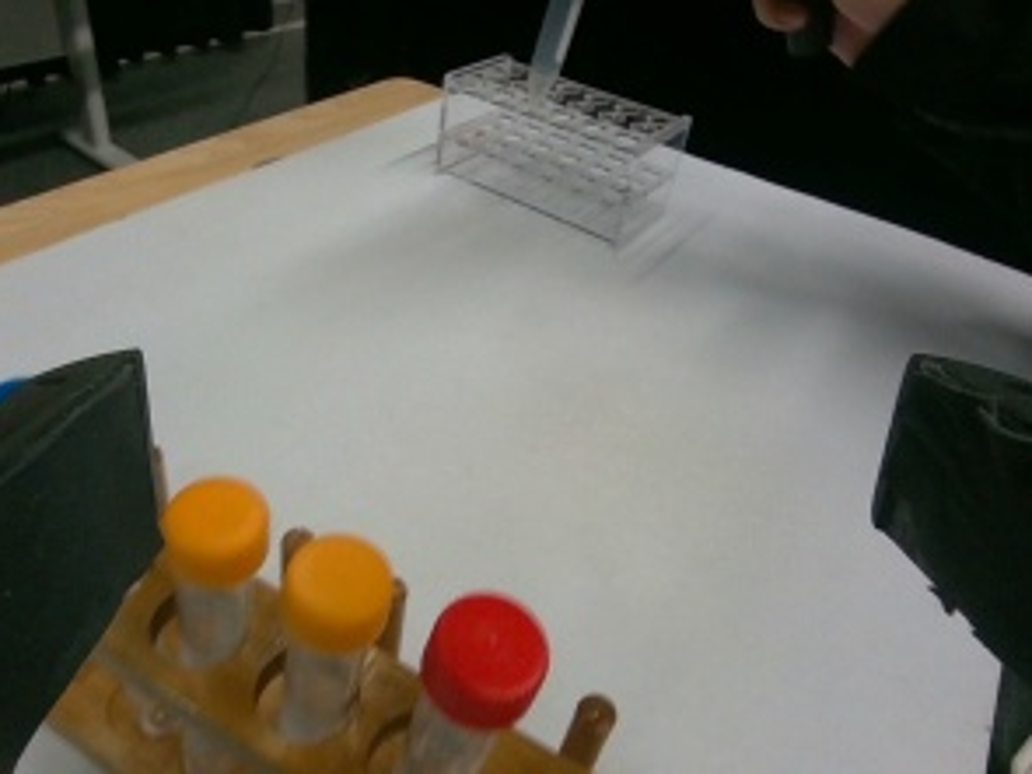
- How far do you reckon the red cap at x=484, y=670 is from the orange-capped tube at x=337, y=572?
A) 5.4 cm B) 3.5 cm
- B
